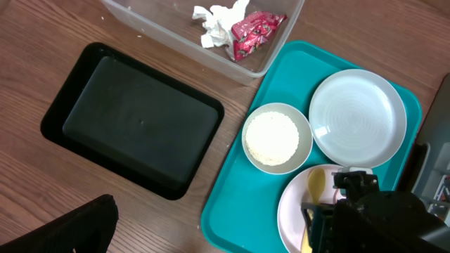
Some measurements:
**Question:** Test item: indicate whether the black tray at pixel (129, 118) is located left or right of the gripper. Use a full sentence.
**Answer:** In the photo, the black tray at pixel (129, 118) is found to the left of the gripper.

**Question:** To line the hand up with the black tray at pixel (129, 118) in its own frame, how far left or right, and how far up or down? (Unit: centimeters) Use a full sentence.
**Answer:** To center the black tray at pixel (129, 118) on the tool axis, the gripper moves 17.9 cm to the left and 9.9 cm down.

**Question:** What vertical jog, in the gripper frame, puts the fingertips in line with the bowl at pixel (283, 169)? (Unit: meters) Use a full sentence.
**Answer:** The TCP, moving up or down in the end effector's frame to center on the bowl at pixel (283, 169), needs to go 0.169 m down.

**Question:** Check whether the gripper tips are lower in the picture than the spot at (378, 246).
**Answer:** No.

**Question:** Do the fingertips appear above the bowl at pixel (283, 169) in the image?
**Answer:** No.

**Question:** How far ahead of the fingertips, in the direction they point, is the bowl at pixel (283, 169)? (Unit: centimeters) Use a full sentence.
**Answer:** The forward offset of the bowl at pixel (283, 169) from the gripper's fingertips along the gripper's pointing direction is 25.6 cm.

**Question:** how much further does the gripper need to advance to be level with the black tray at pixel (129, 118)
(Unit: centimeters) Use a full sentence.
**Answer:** Along the tool axis, the black tray at pixel (129, 118) sits beyond the tool tip by 31.4 cm.

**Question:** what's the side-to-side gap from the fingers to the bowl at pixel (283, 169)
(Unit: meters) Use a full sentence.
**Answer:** The left-right offset of the bowl at pixel (283, 169) with respect to the end effector is 0.101 m to the right.

